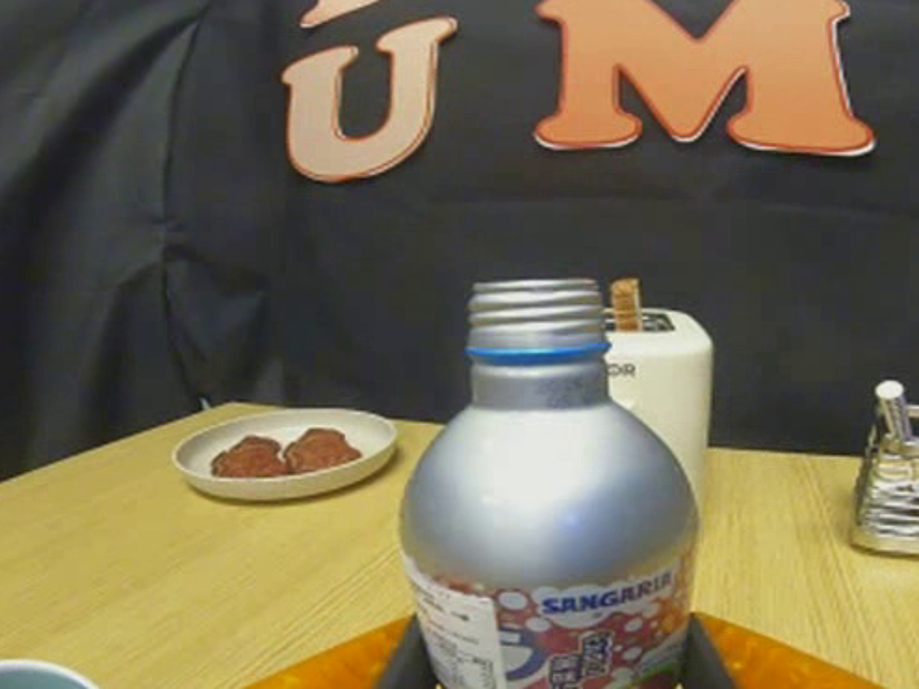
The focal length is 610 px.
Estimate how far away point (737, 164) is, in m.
0.582
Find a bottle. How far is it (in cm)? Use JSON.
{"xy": [544, 509], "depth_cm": 10.5}
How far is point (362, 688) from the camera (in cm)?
11.1
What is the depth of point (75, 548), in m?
0.355
